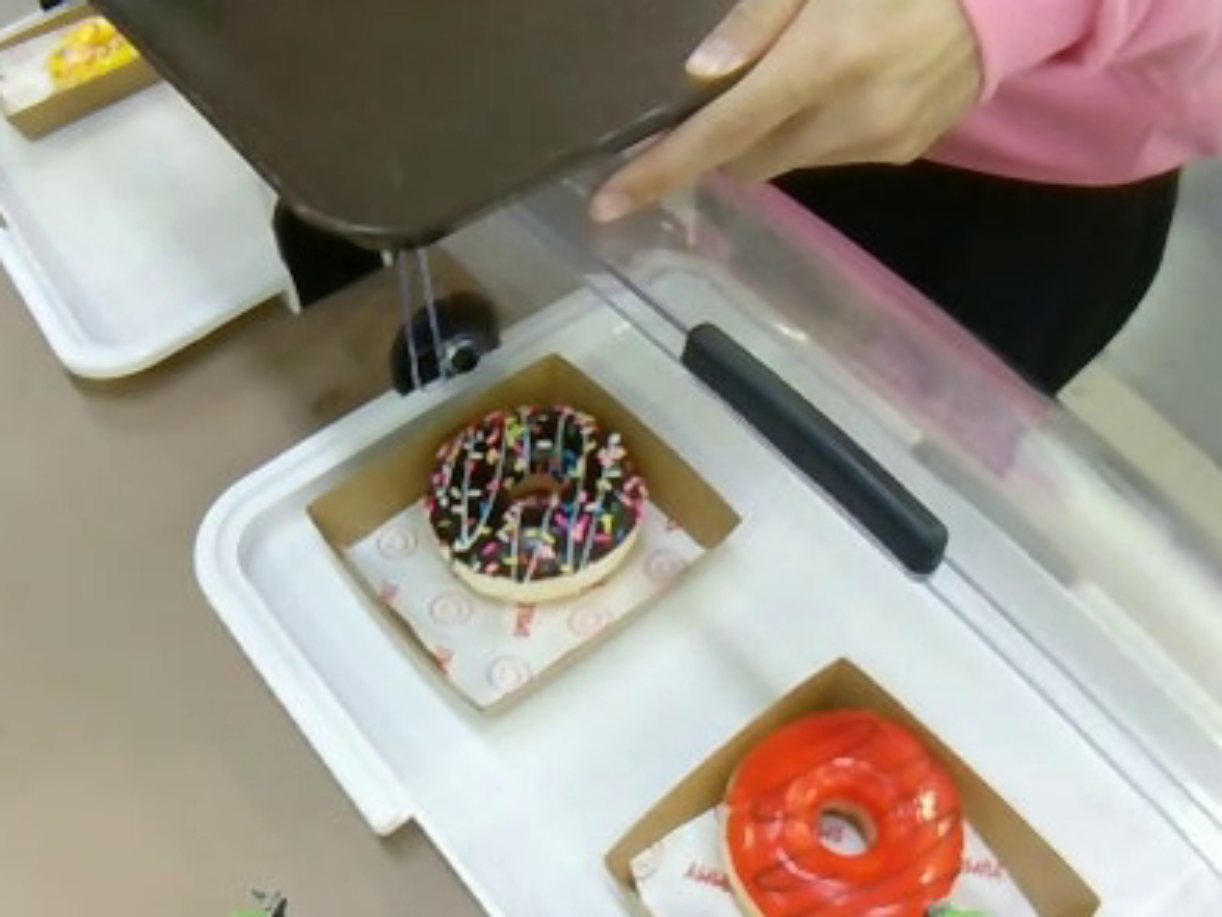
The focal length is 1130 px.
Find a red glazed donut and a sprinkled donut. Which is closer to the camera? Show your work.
Red glazed donut: at (861, 768), depth ≈ 40.8 cm
Sprinkled donut: at (534, 491), depth ≈ 47.7 cm
Comparison: 40.8 < 47.7
Answer: red glazed donut
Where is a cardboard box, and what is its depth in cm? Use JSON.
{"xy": [1061, 896], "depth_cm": 39.8}
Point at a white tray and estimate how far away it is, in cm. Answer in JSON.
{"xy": [132, 241], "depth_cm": 61.9}
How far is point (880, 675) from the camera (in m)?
0.47
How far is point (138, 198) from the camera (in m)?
0.64
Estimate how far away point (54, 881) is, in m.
0.43
